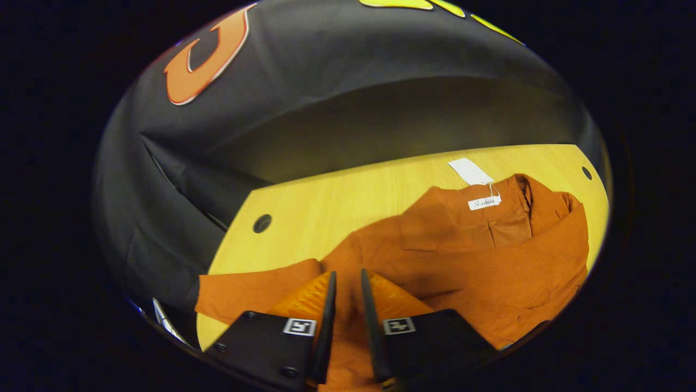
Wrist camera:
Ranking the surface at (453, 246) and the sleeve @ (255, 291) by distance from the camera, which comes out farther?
the sleeve @ (255, 291)
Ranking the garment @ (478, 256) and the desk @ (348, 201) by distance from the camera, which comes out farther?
the desk
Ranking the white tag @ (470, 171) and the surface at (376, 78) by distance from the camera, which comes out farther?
the white tag @ (470, 171)
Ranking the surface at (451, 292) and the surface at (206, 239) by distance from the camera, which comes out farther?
the surface at (206, 239)
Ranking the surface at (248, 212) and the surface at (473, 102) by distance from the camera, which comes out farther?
the surface at (248, 212)
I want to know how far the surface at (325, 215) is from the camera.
0.304 m
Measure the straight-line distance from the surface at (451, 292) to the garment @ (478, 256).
0.057 m
